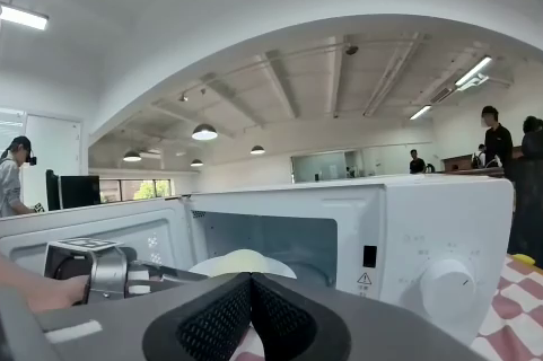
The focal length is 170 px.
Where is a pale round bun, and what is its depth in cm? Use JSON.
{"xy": [237, 262], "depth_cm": 22.2}
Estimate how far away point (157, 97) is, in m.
1.715
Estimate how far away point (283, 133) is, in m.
5.320
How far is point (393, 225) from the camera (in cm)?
10.3
